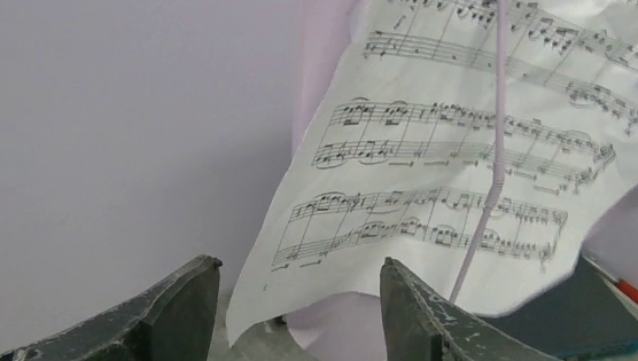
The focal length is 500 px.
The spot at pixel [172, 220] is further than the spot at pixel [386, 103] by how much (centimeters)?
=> About 46.4cm.
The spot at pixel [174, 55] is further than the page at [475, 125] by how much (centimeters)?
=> About 31.5cm.
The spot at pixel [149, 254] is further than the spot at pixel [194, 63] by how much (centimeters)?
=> About 10.9cm.
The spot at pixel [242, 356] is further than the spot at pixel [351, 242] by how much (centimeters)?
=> About 47.5cm.
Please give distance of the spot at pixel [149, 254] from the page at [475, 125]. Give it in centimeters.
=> About 54.2cm.
